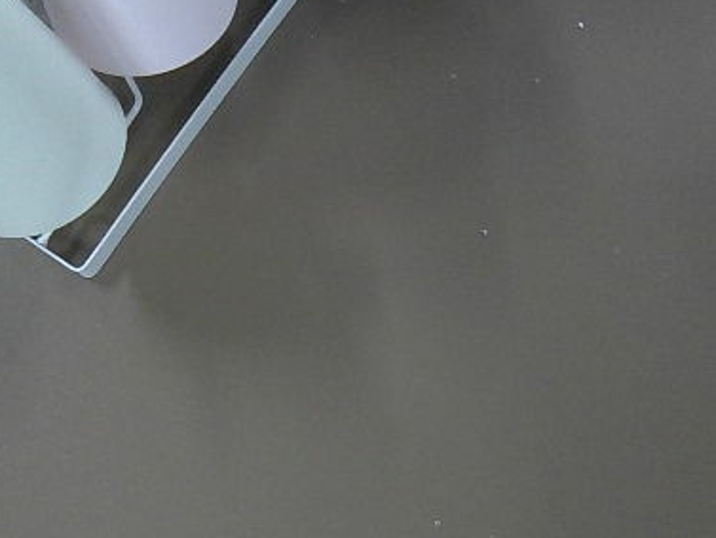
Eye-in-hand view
[request] Who is nearer to the camera, the spot at pixel <82, 35> or the cup rack at <187, 130>?
[reply] spot at pixel <82, 35>
[request] Measure the straight-line distance from the spot at pixel <623, 430> to the cup rack at <187, 130>. [m]
[reply] 0.221
[request] How far is the spot at pixel <547, 402> from where the picture was taken? [m]
[reply] 0.352
[request] How far from the camera would you say the spot at pixel <327, 219> is? [m]
[reply] 0.379
[request] Is the spot at pixel <179, 377> less than 0.25 meters away from where the picture was taken? (Y/N)
[reply] N
